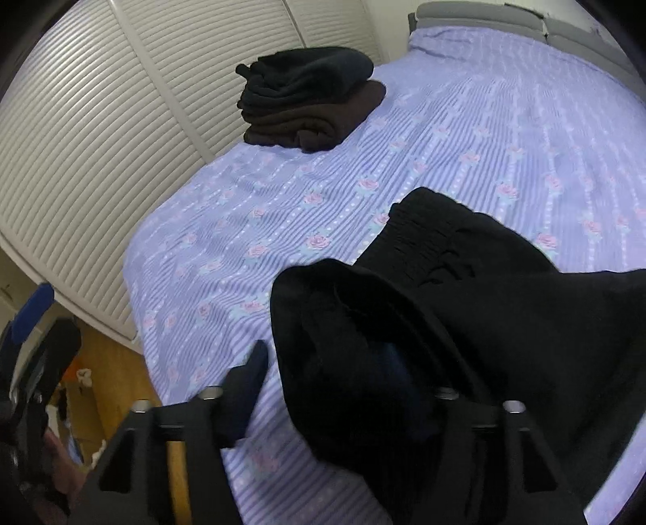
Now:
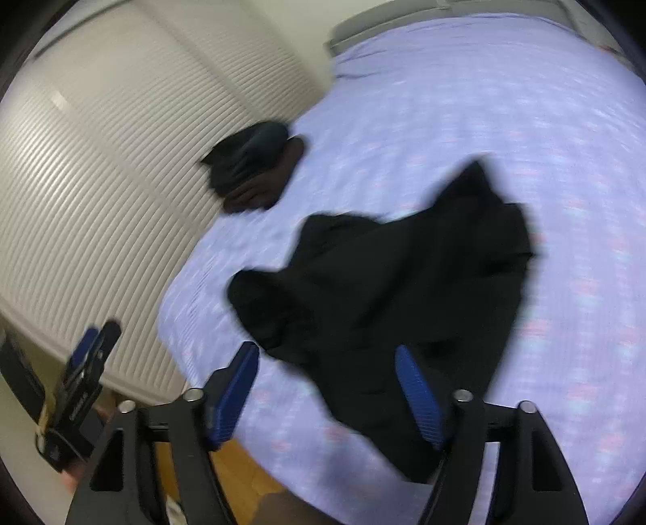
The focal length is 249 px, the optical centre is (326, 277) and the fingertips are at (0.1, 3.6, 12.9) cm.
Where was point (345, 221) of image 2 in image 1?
[488, 227]
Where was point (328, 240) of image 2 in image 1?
[459, 252]
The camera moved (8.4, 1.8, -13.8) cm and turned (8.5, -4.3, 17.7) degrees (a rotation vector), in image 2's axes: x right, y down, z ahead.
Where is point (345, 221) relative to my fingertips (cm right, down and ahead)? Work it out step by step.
In image 1: (488, 227)
Lens distortion: too large to triangulate
Depth ≈ 26.8 cm
Right of the camera ≈ 2.1 cm
Down from the camera ≈ -6.2 cm
Offset = (right, down, depth) − fingertips = (2.1, -6.2, 26.8) − (0.1, 3.6, 12.9) = (2.0, -9.8, 13.9) cm
Between the fingers? no
